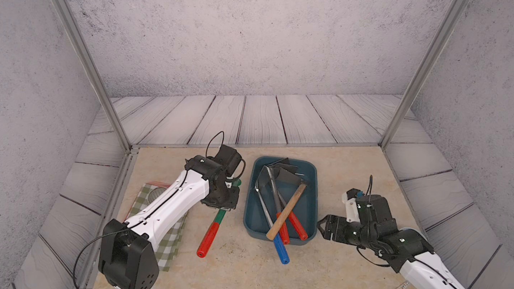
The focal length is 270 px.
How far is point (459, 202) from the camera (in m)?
0.848
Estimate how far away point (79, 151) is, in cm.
91.9
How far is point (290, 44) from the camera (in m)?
0.930
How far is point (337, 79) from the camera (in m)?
1.033
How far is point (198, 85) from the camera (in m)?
1.047
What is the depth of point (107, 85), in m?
1.036
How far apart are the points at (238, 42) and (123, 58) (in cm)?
40.9
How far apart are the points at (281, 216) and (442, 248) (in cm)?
56.6
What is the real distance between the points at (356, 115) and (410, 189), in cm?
36.7
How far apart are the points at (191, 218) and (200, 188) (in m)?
0.473
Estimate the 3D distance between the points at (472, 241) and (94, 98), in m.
1.343
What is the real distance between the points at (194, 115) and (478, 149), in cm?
96.6
